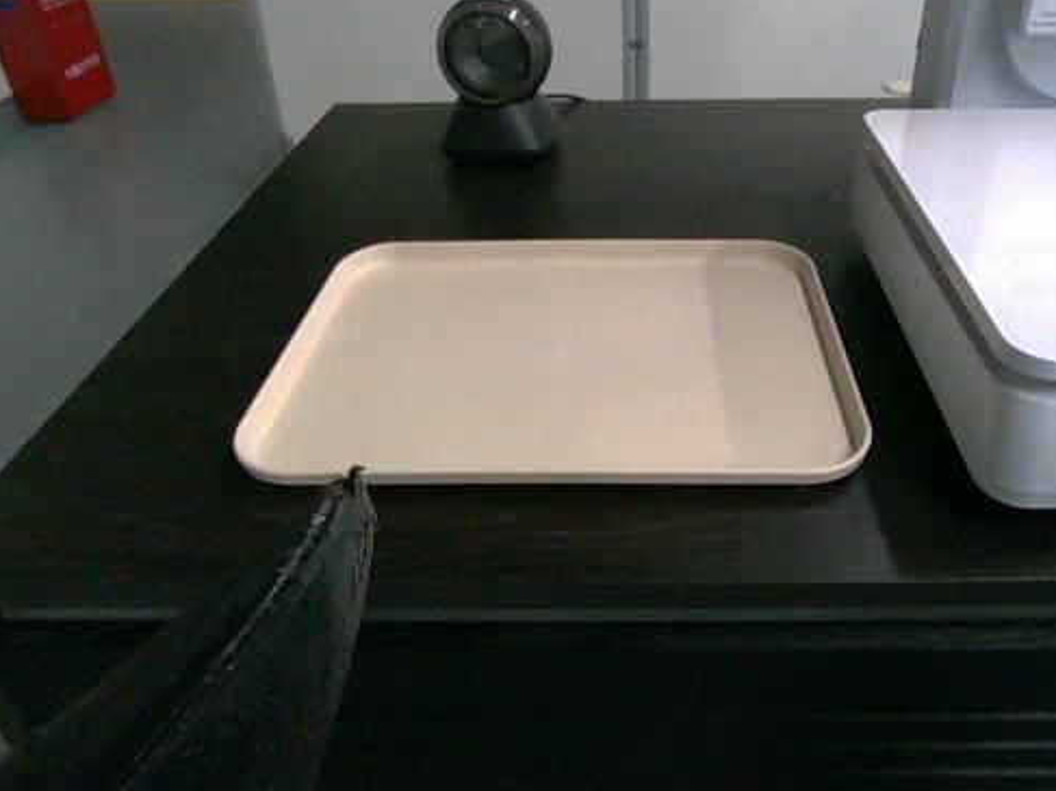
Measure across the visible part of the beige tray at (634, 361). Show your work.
Real size ≈ 30.2 cm
Edges: (278, 361), (846, 361)
Size in the image = 846 - 278 = 568 px
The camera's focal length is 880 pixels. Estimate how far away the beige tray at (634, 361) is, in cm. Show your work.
Depth = focal length × real size / size in the image = 880 × 30.2 / 568 = 46.8 cm
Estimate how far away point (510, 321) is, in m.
0.518
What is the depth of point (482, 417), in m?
0.443
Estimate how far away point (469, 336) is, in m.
0.505
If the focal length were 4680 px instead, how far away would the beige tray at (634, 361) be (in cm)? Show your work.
Depth = focal length × real size / size in the image = 4680 × 30.2 / 568 = 248.8 cm
